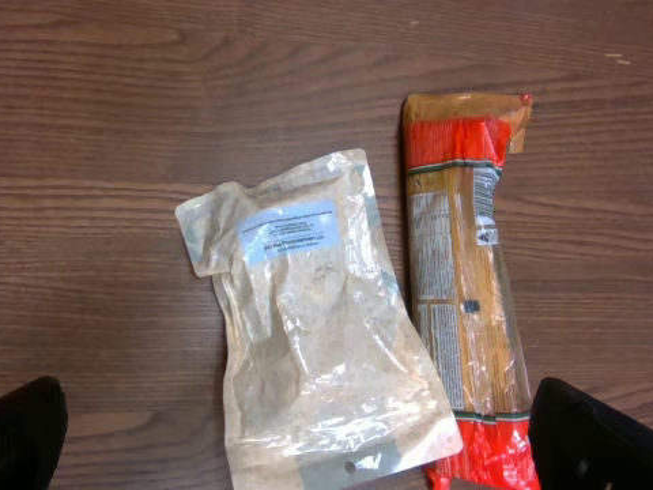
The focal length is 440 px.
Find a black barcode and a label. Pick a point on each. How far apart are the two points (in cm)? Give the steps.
Black barcode: at (483, 174), depth ≈ 30.9 cm
Label: at (293, 229), depth ≈ 30.7 cm
Gap across the image ≈ 13.9 cm
Depth gap = 30.9 − 30.7 = 0.2 cm
Distance = √(gap across the image² + depth gap²) = √(13.9² + 0.2²) = 13.9 cm
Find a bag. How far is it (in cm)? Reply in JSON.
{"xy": [338, 410], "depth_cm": 29.7}
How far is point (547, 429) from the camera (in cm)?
8.4
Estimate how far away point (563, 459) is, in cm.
8.0
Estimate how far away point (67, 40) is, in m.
0.324
